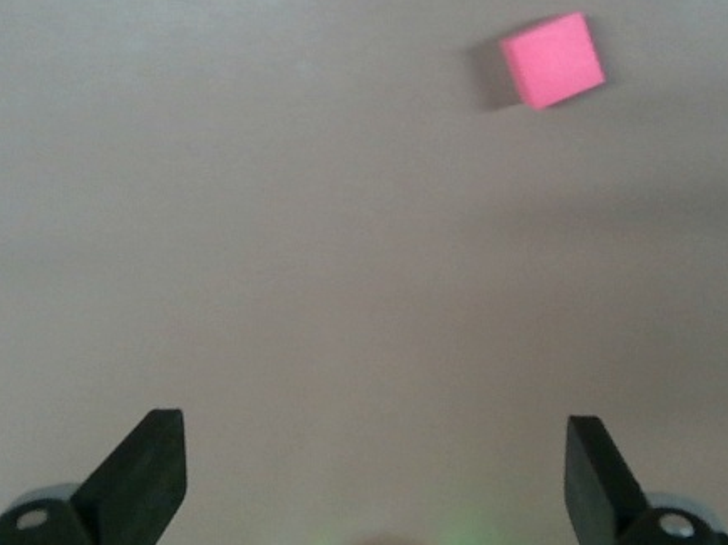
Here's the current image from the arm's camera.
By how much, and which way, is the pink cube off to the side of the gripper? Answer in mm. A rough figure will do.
Right: 119 millimeters
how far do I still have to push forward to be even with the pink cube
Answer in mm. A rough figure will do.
Roughly 363 millimeters
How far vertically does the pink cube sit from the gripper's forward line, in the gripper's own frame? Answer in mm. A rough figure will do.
Up: 142 millimeters
